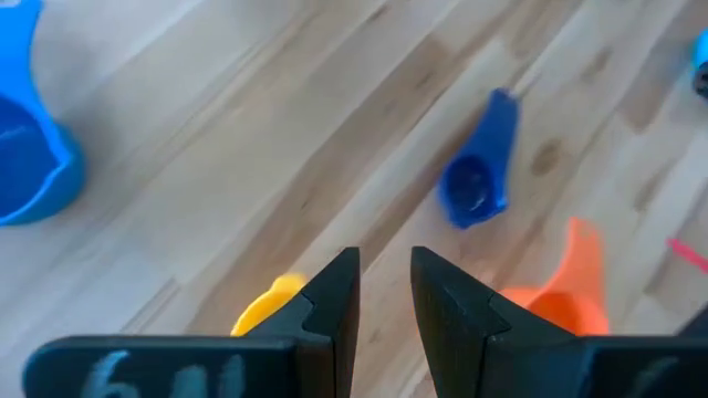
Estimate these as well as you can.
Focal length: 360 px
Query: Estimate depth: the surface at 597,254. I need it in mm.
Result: ~266 mm
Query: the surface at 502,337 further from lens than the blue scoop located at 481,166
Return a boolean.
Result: false
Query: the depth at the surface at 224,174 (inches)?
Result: ~10 in
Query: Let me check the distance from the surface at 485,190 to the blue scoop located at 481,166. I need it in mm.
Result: ~20 mm
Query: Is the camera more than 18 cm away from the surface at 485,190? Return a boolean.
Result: true
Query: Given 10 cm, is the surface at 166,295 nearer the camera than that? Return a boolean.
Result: false
